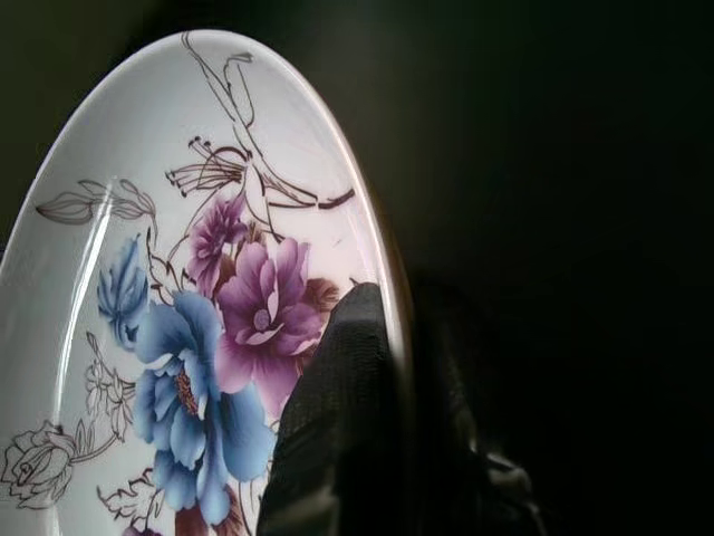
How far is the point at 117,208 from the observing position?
183 millimetres

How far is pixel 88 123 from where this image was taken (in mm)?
164

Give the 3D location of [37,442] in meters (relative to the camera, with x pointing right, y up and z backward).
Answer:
(-0.131, -0.073, -0.183)

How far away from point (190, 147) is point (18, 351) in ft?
0.411

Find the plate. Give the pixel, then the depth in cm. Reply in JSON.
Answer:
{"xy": [167, 279], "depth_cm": 16.6}

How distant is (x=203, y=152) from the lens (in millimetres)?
150

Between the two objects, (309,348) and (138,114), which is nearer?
(309,348)

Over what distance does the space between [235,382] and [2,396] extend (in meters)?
0.122

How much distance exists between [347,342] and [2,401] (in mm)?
189

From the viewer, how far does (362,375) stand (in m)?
0.066

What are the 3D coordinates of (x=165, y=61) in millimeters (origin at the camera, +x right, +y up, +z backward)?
(-57, 60, -134)

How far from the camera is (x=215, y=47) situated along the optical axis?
119mm

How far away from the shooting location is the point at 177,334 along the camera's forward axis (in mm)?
159

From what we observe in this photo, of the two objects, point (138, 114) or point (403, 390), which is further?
point (138, 114)

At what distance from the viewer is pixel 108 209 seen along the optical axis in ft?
0.609

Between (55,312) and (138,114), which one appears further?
(55,312)

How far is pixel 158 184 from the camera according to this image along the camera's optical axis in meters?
0.168

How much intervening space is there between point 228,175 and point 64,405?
13.0 cm
